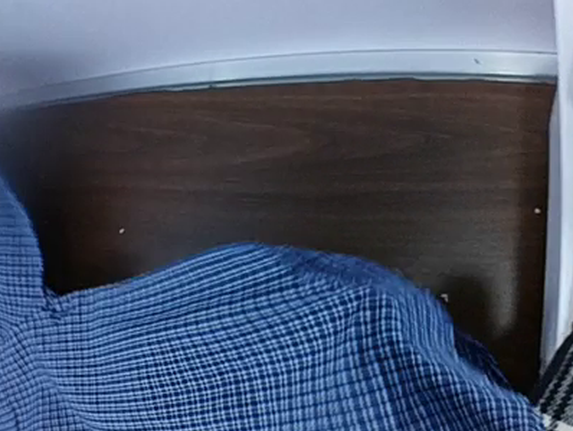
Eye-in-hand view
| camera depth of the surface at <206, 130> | 0.415 m |
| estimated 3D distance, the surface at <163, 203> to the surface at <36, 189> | 0.184 m |
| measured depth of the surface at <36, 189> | 0.487 m |
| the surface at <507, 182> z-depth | 0.312 m |
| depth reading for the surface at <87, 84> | 0.498 m |
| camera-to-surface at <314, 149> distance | 0.372 m |
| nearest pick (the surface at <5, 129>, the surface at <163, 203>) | the surface at <163, 203> |
